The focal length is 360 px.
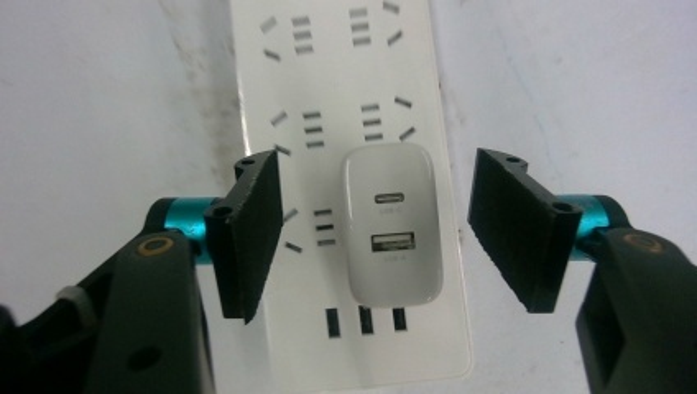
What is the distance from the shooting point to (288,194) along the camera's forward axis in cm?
15.0

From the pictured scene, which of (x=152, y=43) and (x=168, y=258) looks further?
(x=152, y=43)

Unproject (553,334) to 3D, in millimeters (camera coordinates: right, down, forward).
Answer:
(100, 67, 173)

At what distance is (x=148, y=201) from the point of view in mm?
184

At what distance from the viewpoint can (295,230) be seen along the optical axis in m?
0.149

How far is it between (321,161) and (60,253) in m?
0.151

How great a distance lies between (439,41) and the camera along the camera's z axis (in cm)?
18.0

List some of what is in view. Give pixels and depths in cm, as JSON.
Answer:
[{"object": "white USB charger", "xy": [392, 224], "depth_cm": 14.6}, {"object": "power strip", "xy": [329, 99], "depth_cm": 15.1}]

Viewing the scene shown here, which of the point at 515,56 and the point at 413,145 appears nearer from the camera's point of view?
the point at 413,145

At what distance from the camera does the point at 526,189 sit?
84 mm

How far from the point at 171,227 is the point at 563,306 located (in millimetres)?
177

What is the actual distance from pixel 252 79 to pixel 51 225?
0.136m

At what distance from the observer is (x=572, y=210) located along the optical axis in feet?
0.245

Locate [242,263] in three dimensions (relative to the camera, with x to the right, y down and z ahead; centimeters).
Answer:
(-2.4, 1.5, 8.0)

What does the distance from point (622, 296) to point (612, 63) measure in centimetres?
16.4

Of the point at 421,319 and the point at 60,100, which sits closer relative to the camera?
the point at 421,319

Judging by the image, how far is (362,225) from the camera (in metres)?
0.147

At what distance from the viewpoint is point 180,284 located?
0.063 meters
